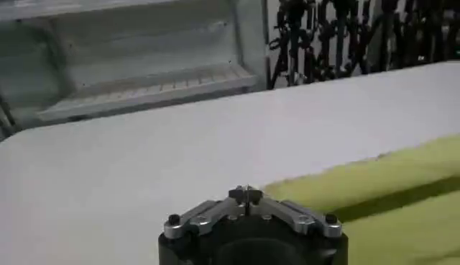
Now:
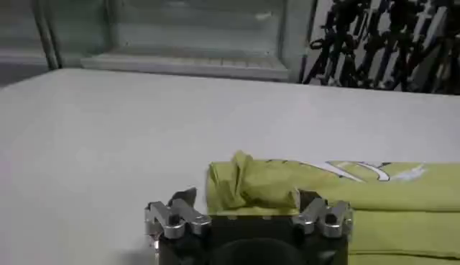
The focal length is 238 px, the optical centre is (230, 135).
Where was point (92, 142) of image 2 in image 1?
[74, 215]
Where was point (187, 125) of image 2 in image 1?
[174, 165]
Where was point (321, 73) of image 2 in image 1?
[285, 70]
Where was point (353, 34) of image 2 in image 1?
[307, 28]
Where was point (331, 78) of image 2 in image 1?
[296, 72]
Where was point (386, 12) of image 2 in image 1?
[330, 2]
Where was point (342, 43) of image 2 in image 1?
[298, 39]
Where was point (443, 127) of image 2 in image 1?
[416, 102]
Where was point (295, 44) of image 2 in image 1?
[255, 48]
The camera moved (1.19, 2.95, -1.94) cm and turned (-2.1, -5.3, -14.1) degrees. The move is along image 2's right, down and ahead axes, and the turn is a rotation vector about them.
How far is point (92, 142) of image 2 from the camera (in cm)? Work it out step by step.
Match in image 1: (74, 215)
Lens distortion: small
Corrected for the turn = (74, 215) rotated by (2.1, 5.3, 14.1) degrees = (92, 166)
Disparity in y = 166 - 142 = 24 px
Pixels from centre = 166 - 135 = 31 px
Depth = (focal length × move down - pixels from centre × move ahead) / disparity = (238 × 2.95 - 31 × (-1.94)) / 24 = (702.1 - (-60.14)) / 24 = 762.24 / 24 = 31.8 cm
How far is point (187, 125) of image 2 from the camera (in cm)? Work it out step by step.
Match in image 1: (174, 165)
Lens distortion: small
Corrected for the turn = (174, 165) rotated by (2.1, 5.3, 14.1) degrees = (192, 144)
Disparity in y = 144 - 125 = 19 px
Pixels from centre = 144 - 135 = 9 px
Depth = (focal length × move down - pixels from centre × move ahead) / disparity = (238 × 2.95 - 9 × (-1.94)) / 19 = (702.1 - (-17.46)) / 19 = 719.56 / 19 = 37.9 cm
